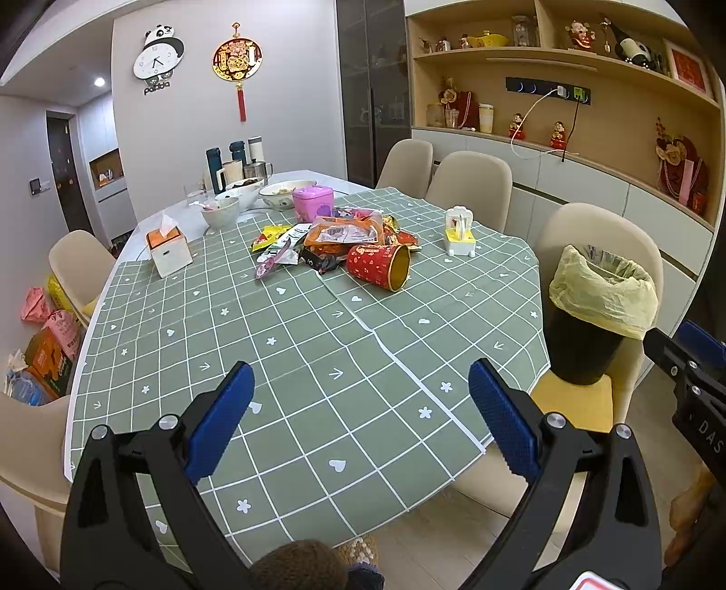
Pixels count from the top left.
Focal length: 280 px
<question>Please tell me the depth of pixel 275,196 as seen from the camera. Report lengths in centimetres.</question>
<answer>71.6</answer>
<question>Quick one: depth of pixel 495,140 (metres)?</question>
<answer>1.037</answer>
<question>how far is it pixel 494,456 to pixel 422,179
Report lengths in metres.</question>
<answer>1.288</answer>
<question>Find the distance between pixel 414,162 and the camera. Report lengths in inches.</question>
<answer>54.6</answer>
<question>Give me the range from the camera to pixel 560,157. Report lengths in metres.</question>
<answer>0.805</answer>
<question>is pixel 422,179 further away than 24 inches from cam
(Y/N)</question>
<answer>Y.</answer>
